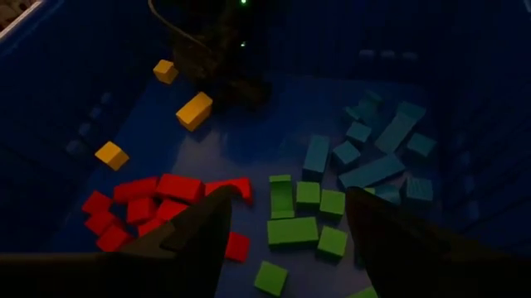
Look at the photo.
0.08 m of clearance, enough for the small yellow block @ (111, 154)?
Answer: yes
